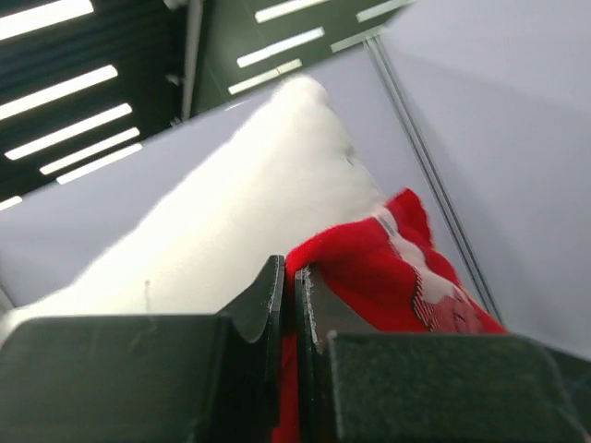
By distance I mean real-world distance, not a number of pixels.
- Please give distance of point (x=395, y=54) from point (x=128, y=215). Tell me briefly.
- Point (x=395, y=54) and point (x=128, y=215) sit about 74.2 centimetres from each other.
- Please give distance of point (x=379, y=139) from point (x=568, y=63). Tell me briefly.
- Point (x=379, y=139) and point (x=568, y=63) sit about 43.3 centimetres from each other.
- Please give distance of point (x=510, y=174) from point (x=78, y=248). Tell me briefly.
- Point (x=510, y=174) and point (x=78, y=248) sit about 94.2 centimetres from each other.
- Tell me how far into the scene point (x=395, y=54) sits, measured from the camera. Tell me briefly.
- Looking through the camera, point (x=395, y=54) is about 90.6 centimetres away.
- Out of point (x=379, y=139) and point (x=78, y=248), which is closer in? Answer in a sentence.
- Comparing point (x=379, y=139) with point (x=78, y=248), the nearer to the camera is point (x=78, y=248).
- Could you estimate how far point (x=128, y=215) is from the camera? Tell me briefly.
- Looking through the camera, point (x=128, y=215) is about 75.8 centimetres away.
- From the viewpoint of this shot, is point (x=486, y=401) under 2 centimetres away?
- No
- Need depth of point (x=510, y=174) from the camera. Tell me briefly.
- Point (x=510, y=174) lies at roughly 80.7 centimetres from the camera.
